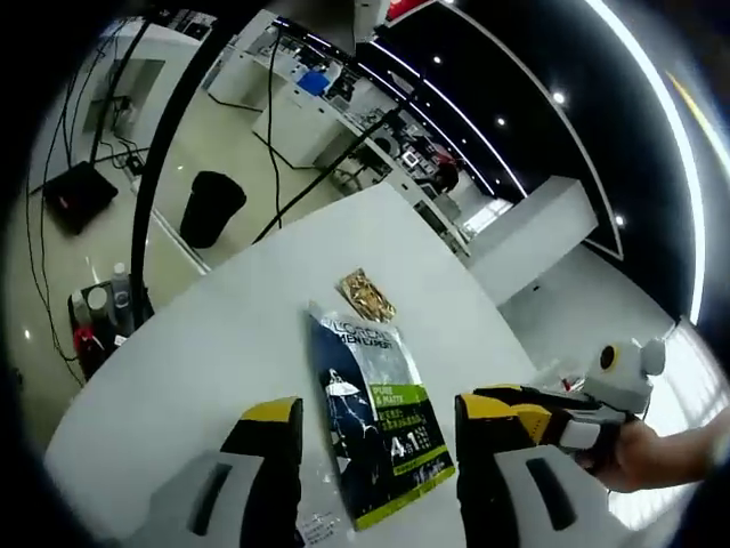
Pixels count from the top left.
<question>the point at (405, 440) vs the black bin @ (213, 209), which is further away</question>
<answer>The black bin @ (213, 209).</answer>
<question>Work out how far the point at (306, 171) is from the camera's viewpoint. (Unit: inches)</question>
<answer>93.7 in.</answer>
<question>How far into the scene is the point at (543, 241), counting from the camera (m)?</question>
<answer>2.325 m.</answer>
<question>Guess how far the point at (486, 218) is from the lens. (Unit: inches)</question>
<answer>209.9 in.</answer>
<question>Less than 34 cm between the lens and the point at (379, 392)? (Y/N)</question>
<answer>Y.</answer>
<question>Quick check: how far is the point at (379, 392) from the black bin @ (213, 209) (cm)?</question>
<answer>100.1 cm.</answer>
